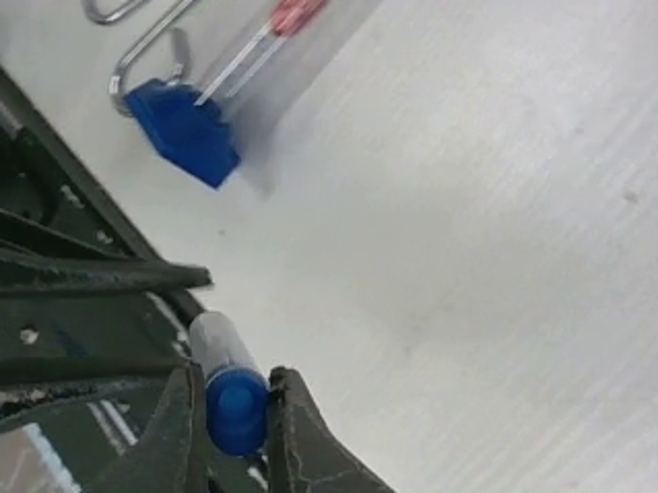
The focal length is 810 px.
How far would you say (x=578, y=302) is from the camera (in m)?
0.271

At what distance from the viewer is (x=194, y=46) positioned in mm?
356

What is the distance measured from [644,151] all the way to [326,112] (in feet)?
0.387

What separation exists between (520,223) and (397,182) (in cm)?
4.9

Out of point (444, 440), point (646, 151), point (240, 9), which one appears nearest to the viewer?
point (646, 151)

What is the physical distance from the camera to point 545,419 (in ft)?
0.911

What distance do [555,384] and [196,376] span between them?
0.173 metres

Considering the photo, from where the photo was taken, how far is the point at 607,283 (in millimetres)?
266

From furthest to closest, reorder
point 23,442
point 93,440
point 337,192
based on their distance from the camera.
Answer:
point 23,442, point 93,440, point 337,192

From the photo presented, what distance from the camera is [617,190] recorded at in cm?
26.4

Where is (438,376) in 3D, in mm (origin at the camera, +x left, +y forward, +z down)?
(-40, 299, 48)

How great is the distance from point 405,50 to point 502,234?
7.6cm

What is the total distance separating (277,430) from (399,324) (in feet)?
0.654

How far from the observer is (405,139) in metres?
0.303

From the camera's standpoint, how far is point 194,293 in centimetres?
36.1

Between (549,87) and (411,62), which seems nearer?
(549,87)

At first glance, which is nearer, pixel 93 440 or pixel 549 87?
pixel 549 87

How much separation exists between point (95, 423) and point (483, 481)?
20.0 cm

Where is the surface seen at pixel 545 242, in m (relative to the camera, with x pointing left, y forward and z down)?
(-0.072, 0.277, -0.001)

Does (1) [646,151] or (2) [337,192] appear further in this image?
(2) [337,192]

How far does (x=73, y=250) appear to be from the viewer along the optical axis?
215mm

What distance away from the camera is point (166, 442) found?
102mm

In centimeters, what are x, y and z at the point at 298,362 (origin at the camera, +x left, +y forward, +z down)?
(1.3, 33.2, 4.8)
